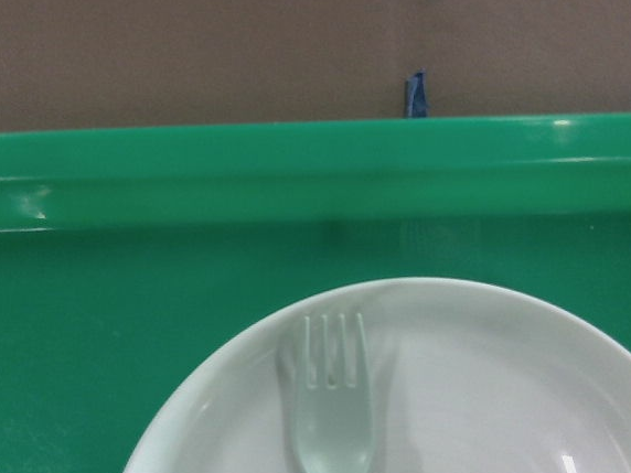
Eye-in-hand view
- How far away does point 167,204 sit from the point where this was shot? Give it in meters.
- It's 0.160m away.
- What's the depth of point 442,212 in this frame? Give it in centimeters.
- Close to 16.8cm.
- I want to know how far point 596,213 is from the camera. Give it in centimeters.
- I'd estimate 17.0cm.
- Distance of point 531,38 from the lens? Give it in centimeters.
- About 17.5cm.
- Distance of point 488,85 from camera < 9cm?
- No
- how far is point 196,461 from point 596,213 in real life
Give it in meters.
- About 0.151m, straight-line.
